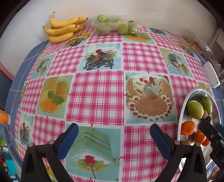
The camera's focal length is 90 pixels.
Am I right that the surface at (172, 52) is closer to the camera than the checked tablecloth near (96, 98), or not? Nope.
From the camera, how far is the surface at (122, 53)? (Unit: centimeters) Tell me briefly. The estimated depth of the surface at (122, 53) from the camera is 21.6 cm.
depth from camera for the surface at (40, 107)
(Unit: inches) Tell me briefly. The surface at (40, 107) sits 6.8 in from the camera.
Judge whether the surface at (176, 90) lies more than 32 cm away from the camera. Nope.
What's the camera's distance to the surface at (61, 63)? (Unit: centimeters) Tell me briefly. Relative to the camera, the surface at (61, 63) sits at a depth of 22.2 cm.
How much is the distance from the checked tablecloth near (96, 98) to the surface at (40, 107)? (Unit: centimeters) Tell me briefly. As the crow flies, the checked tablecloth near (96, 98) to the surface at (40, 107) is 17.0 cm.
